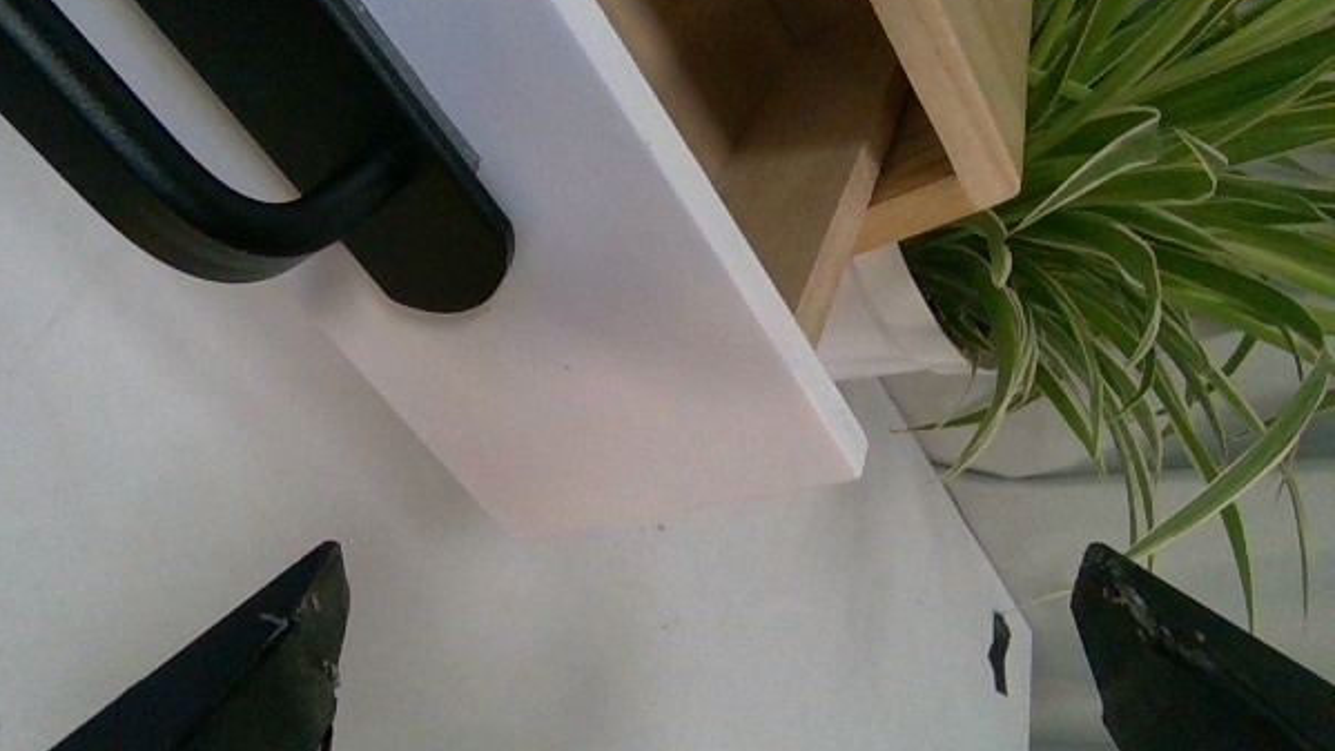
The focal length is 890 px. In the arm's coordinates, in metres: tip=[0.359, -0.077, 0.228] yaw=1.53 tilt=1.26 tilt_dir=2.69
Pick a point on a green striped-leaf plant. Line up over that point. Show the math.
Green striped-leaf plant: at (1157, 159)
Going straight down, the gripper lands at: (10, 726)
Offset right in the picture: about 0.194 m
Offset up in the picture: about 0.177 m
Picture right, in the arm's axes = (cos(yaw), sin(yaw)) = (cos(1.53), sin(1.53)) = (0.041, 0.999)
Picture up, in the arm's axes = (-sin(yaw), cos(yaw)) = (-0.999, 0.041)
Move = offset right * picture right + offset up * picture up = 0.194 * (0.041, 0.999) + 0.177 * (-0.999, 0.041) = (-0.169, 0.201) m
Target = tip + move = (0.359, -0.077) + (-0.169, 0.201) = (0.190, 0.124) m
Length of the move = sqrt((-0.169)^2 + 0.201^2) = 0.263 m
Lined up to begin with (within 0.02 m)? 0.263 >= 0.02, so no
